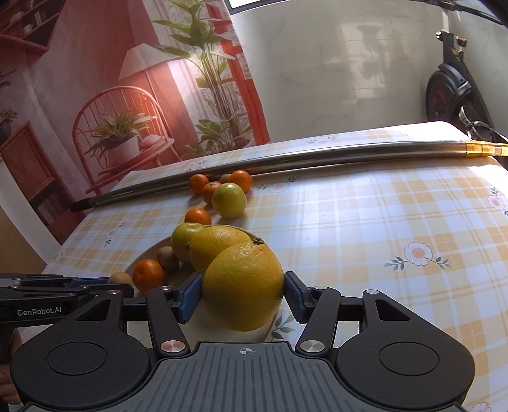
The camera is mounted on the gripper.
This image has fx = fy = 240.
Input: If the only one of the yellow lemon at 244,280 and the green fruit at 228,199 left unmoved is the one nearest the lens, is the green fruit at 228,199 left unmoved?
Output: No.
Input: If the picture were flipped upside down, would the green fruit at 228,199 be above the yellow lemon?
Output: No.
